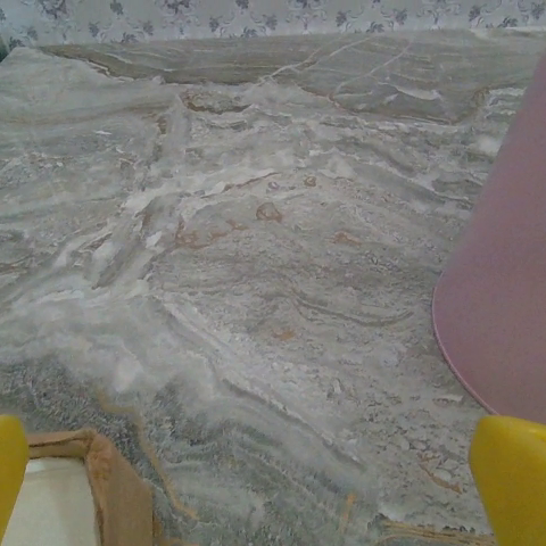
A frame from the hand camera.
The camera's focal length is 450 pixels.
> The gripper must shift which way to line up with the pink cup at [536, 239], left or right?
right
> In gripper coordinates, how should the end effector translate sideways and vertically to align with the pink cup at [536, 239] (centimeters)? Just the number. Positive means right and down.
7.8, -2.9
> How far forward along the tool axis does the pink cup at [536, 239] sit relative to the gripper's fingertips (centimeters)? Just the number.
4.3
